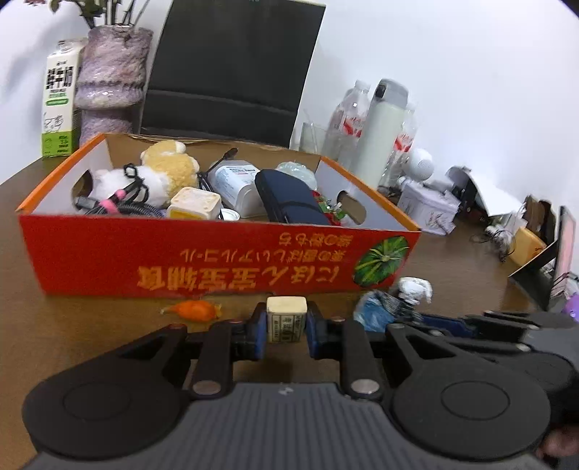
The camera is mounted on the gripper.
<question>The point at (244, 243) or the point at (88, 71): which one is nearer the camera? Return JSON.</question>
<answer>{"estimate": "point at (244, 243)"}</answer>
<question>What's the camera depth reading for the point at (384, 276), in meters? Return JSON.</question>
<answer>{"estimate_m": 0.246}</answer>
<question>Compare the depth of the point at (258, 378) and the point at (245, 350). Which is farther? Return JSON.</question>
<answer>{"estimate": "point at (258, 378)"}</answer>
